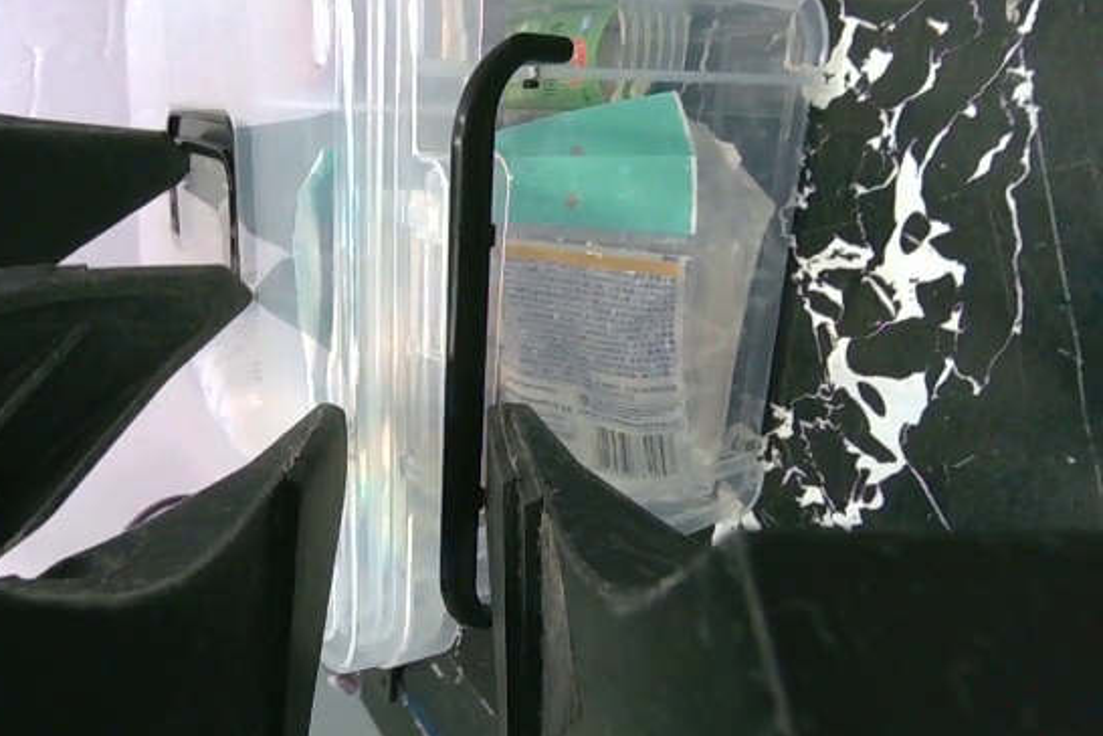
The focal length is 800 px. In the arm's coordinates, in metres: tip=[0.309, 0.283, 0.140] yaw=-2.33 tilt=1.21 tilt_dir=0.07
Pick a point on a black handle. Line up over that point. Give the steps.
Black handle: pixel (471, 233)
Spot straight below the gripper: (835, 350)
Gap right in the picture ≈ 0.010 m (as if seen from straight overhead; perspective puts the point's pixel left of the landing spot)
Gap up in the picture ≈ 0.034 m
Picture right, in the arm's axes = (cos(yaw), sin(yaw)) = (cos(-2.33), sin(-2.33)) = (-0.688, -0.725)
Picture up, in the arm's axes = (-sin(yaw), cos(yaw)) = (0.725, -0.688)
Move = gap right × picture right + gap up × picture up = 0.010 × (-0.688, -0.725) + 0.034 × (0.725, -0.688) = (0.018, -0.031) m
Target = tip + move = (0.309, 0.283) + (0.018, -0.031) = (0.327, 0.252) m
Length of the move = √(0.018² + (-0.031)²) = 0.036 m
Lined up to begin with (within 0.02 m)? 0.036 ≥ 0.02, so no
